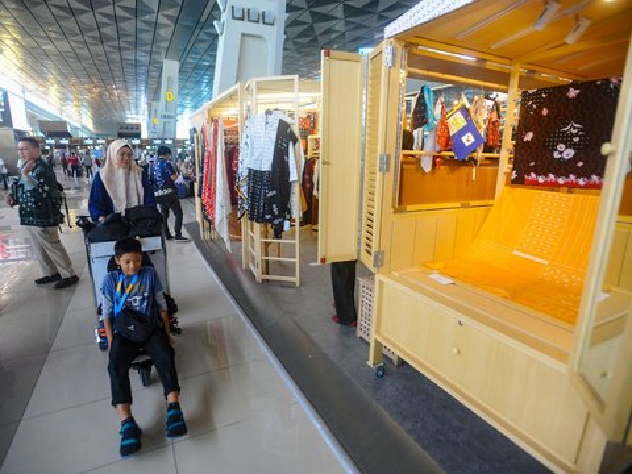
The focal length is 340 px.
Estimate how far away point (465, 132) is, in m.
2.371
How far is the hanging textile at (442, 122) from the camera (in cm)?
238.9
